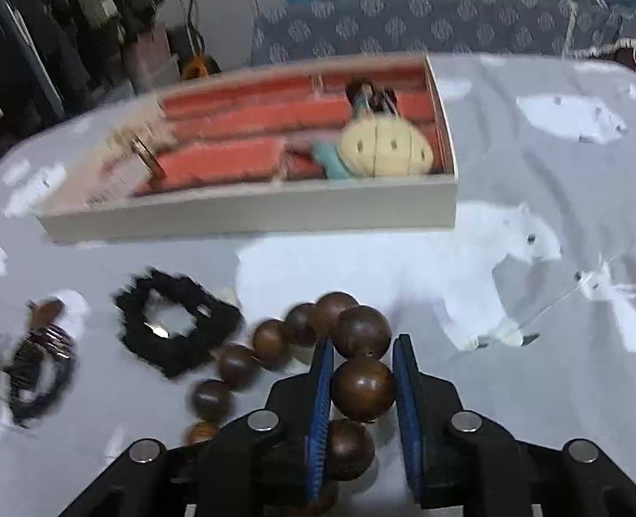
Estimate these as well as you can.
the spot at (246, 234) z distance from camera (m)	0.243
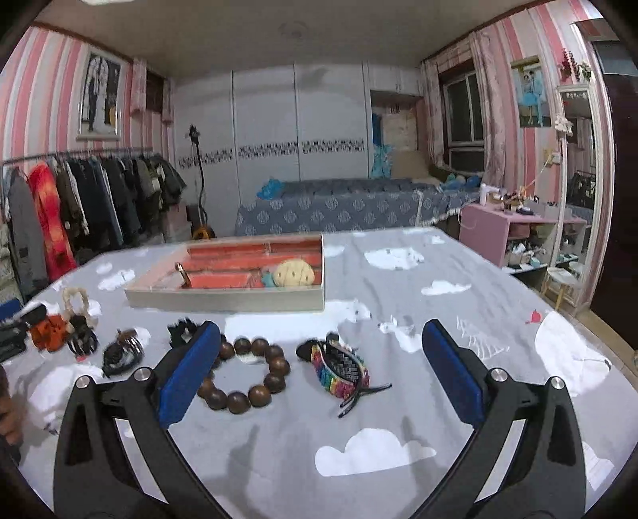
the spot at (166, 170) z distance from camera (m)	2.179
